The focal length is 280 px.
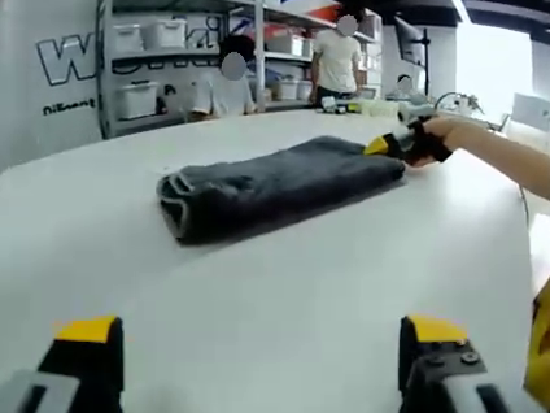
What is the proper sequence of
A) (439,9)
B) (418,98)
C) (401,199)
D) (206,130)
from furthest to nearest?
1. (439,9)
2. (206,130)
3. (418,98)
4. (401,199)

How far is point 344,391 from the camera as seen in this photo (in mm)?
131

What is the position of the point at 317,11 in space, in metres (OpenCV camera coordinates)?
(0.696, -3.222, 3.651)

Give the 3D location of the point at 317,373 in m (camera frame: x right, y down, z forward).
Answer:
(0.026, 0.103, 0.145)

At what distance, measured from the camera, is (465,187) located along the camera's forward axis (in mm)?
422

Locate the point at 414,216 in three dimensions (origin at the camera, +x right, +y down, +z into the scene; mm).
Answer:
(184, 14, 328)

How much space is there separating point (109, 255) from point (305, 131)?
2.445 feet

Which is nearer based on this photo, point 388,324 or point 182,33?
point 388,324

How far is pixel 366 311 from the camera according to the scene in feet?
0.624

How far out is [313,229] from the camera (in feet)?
1.005

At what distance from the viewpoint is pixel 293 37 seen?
2.935m

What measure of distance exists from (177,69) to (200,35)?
53.8cm

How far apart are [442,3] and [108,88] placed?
6057mm

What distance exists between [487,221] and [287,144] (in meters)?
0.509

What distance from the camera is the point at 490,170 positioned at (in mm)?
525

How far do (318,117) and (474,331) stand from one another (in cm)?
118.3

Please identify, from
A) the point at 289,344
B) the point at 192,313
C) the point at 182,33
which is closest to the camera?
the point at 289,344

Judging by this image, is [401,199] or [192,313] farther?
[401,199]

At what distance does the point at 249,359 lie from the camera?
15.6 centimetres

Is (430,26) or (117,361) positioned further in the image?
(430,26)

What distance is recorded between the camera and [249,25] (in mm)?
2861

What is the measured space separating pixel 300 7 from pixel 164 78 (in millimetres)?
2563

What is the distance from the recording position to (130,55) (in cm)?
183.2
